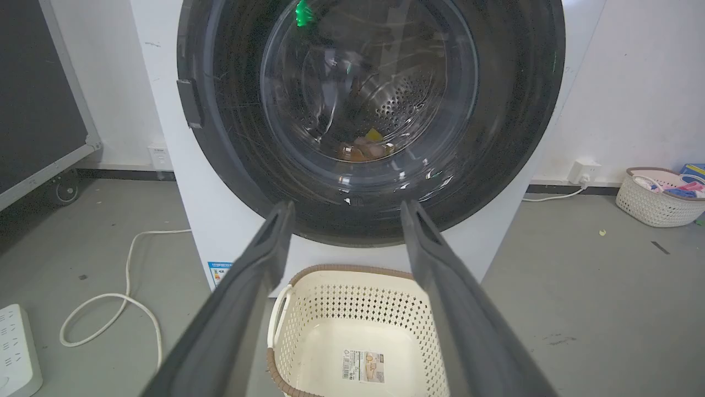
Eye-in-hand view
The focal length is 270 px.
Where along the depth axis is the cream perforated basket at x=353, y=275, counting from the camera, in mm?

554mm.

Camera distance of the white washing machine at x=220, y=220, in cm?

49.2cm.

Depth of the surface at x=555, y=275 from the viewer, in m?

0.763m.

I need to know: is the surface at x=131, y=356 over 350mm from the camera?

Yes.

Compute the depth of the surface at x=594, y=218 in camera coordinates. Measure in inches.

39.8in.

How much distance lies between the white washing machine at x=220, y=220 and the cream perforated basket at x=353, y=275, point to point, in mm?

279mm.

